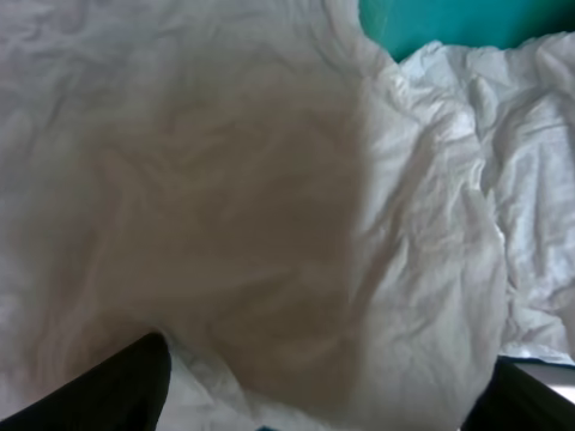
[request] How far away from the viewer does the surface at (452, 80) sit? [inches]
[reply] Estimated at 4.4in.
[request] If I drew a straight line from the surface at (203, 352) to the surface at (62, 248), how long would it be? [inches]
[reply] Looks like 2.1in.
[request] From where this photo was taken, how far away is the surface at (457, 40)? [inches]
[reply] About 4.2in from the camera.
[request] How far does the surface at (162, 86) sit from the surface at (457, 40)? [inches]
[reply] Looks like 3.3in.
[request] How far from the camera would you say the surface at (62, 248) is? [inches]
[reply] I'd say 4.4in.
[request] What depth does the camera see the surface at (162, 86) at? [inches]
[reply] The depth is 4.3in.
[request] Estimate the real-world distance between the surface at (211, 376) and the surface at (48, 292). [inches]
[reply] They're about 2.1in apart.
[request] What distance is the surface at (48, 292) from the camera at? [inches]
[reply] I'd estimate 4.4in.
